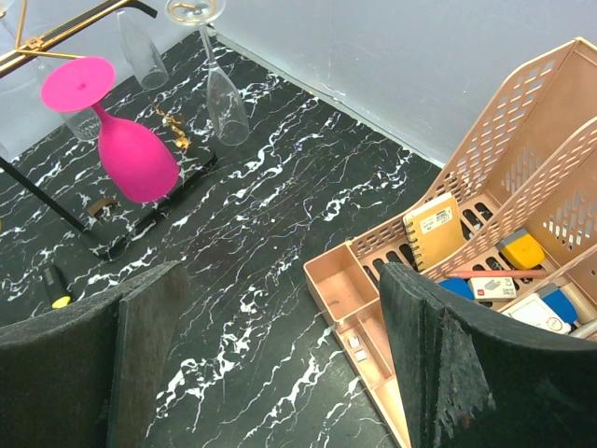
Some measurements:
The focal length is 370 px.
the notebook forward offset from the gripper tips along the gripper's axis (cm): 22.7
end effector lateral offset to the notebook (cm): right by 19.5
